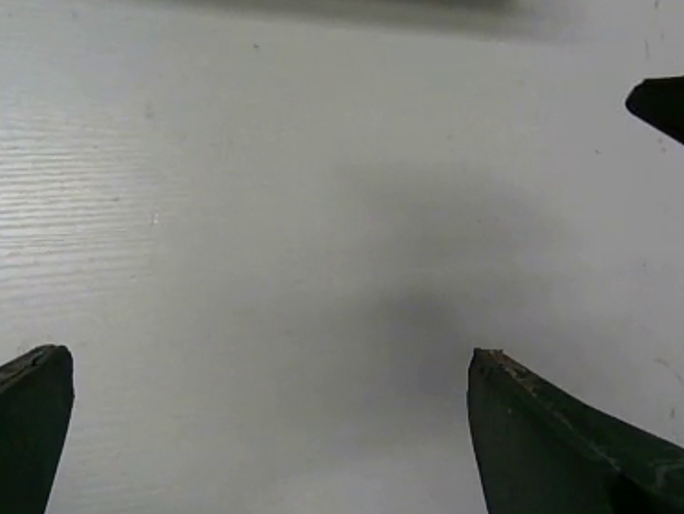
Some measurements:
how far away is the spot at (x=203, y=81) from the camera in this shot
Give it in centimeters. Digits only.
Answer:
34.5
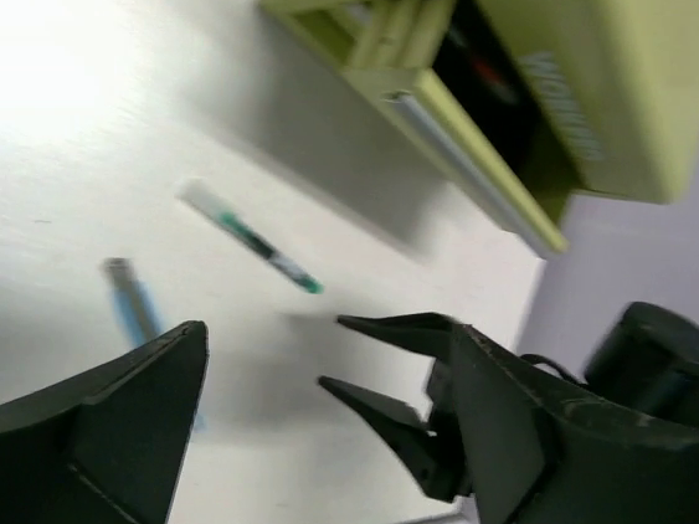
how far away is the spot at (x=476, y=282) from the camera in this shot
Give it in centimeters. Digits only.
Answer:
60.5
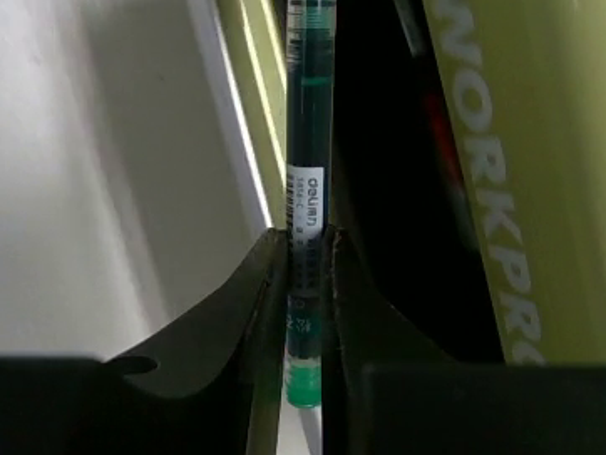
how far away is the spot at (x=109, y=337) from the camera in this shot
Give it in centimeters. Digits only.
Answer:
31.2
